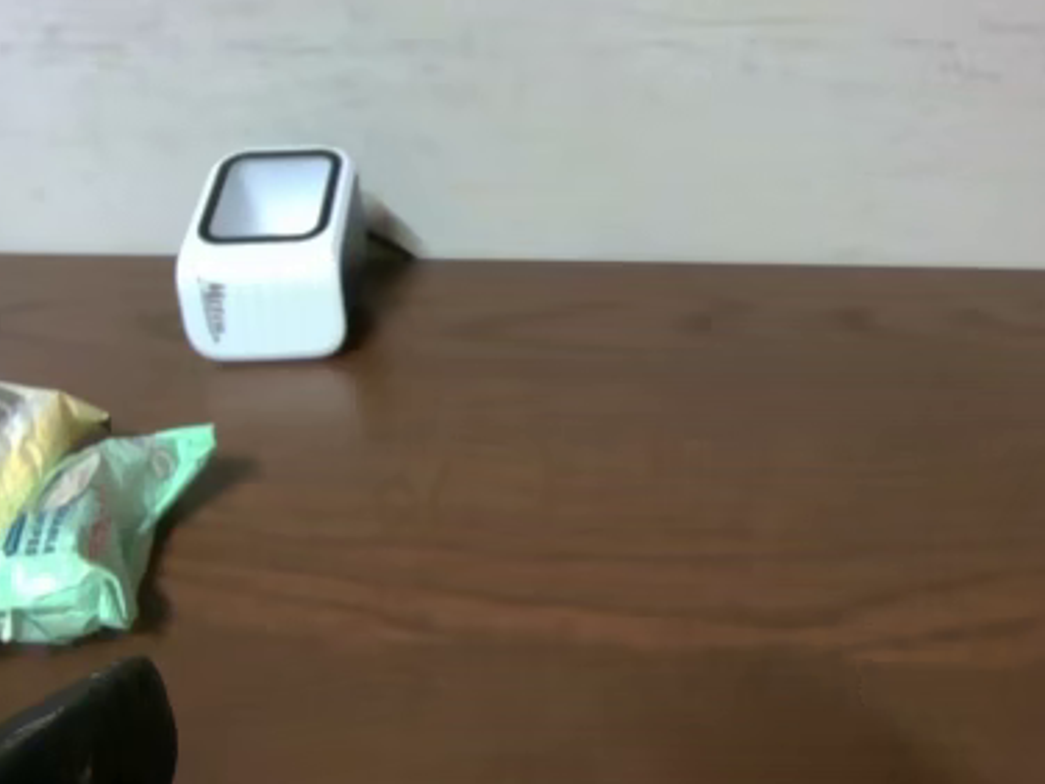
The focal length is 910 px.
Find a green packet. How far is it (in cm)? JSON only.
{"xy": [45, 588], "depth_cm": 30.4}
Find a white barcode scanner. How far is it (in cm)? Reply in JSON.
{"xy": [273, 243], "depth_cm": 47.6}
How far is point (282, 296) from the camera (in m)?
0.473
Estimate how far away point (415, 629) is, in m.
0.327
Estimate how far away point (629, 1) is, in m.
0.522
